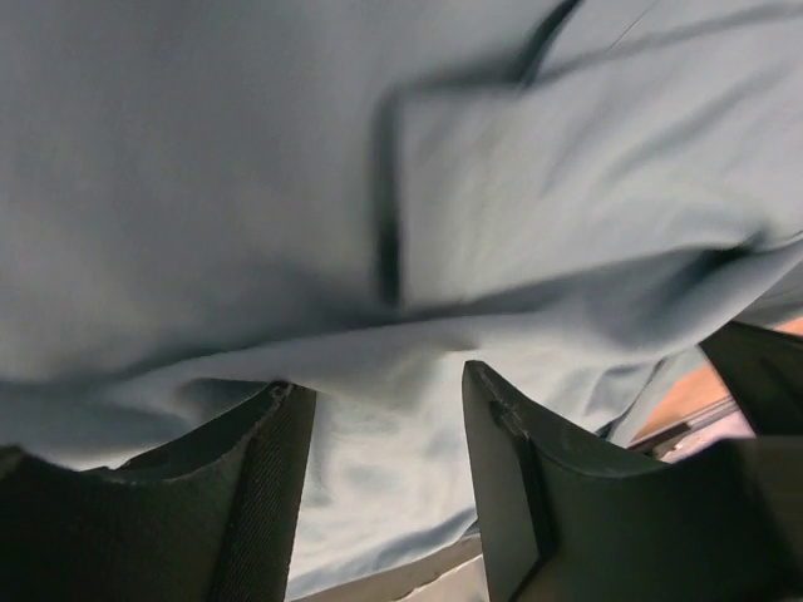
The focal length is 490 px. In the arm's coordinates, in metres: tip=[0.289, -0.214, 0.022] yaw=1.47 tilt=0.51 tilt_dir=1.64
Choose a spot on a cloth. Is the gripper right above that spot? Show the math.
Cloth: at (310, 193)
Spot straight below the gripper: (386, 355)
Gap right in the image ≈ -0.014 m
Gap up in the image ≈ 0.059 m
Image right, in the arm's axes = (cos(yaw), sin(yaw)) = (cos(1.47), sin(1.47)) = (0.101, 0.995)
Image up, in the arm's axes = (-sin(yaw), cos(yaw)) = (-0.995, 0.101)
Move = gap right × image right + gap up × image up = -0.014 × (0.101, 0.995) + 0.059 × (-0.995, 0.101) = (-0.060, -0.008) m
New position = tip + move = (0.289, -0.214) + (-0.060, -0.008) = (0.229, -0.222) m
Length of the move = √((-0.060)² + (-0.008)²) = 0.061 m
Lined up (within 0.02 m)? 0.061 ≥ 0.02, so no
